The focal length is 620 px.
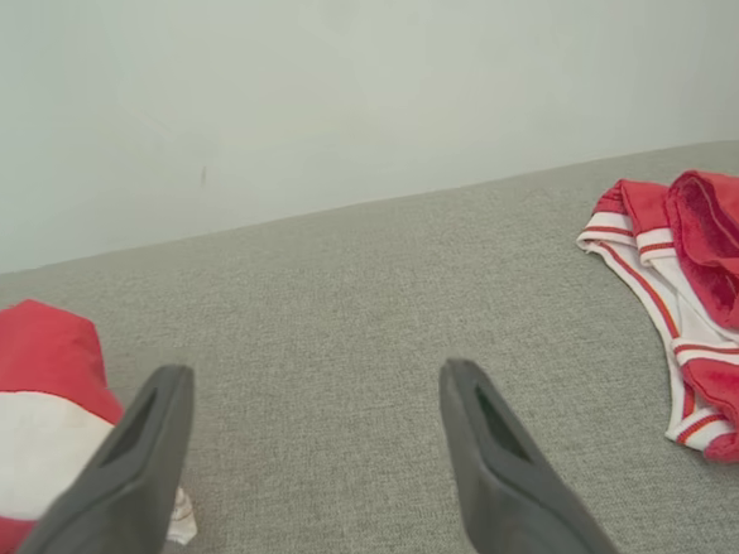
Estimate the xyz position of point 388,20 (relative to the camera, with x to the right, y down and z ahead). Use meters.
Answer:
(0.017, -0.225, 0.580)

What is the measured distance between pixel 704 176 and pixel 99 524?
301 millimetres

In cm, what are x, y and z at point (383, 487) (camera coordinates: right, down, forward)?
(0.6, 7.7, 21.8)

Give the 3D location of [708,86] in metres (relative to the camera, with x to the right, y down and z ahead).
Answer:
(0.322, -0.179, 0.623)

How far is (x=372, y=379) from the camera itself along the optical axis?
26.9 cm

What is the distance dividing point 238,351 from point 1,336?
0.347 ft

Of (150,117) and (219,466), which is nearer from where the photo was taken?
(219,466)

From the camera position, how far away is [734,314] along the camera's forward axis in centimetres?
24.6

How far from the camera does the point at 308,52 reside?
23.12 inches

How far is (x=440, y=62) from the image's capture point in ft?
1.97

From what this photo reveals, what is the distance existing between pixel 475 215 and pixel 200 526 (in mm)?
272

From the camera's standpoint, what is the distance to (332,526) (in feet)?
0.68

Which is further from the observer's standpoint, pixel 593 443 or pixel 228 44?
pixel 228 44

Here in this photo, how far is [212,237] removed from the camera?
0.46m

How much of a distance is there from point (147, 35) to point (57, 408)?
18.37 inches

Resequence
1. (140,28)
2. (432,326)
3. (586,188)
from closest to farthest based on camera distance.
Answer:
(432,326)
(586,188)
(140,28)

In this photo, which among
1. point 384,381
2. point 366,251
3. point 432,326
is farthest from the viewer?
point 366,251

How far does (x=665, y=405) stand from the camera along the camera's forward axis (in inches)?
9.19

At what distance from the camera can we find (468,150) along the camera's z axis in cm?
63.5

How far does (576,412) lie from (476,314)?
0.255 feet

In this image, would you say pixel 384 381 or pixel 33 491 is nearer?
pixel 33 491

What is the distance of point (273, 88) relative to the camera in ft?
1.96

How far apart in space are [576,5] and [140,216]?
456 millimetres
